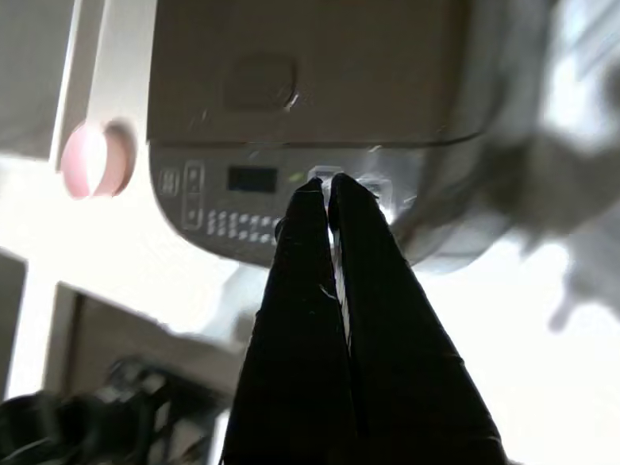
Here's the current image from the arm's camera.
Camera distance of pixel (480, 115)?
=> around 0.281 meters
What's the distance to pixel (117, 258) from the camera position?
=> around 0.761 meters
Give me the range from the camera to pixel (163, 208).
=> around 0.384 meters
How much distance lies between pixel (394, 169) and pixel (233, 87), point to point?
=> around 0.130 meters
